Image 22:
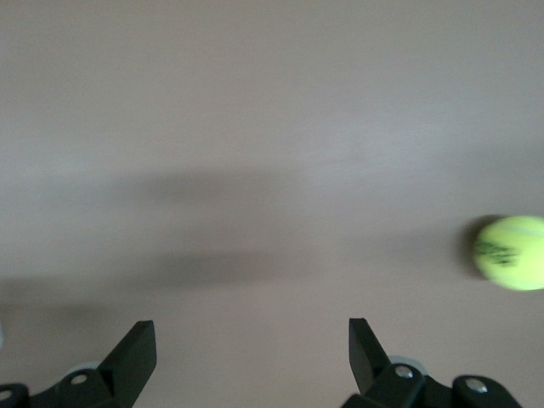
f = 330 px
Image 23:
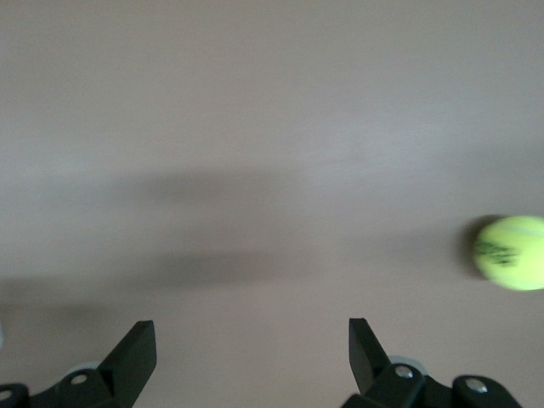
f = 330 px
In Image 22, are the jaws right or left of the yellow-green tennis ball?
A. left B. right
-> A
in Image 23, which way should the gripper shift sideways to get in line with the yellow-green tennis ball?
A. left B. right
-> B
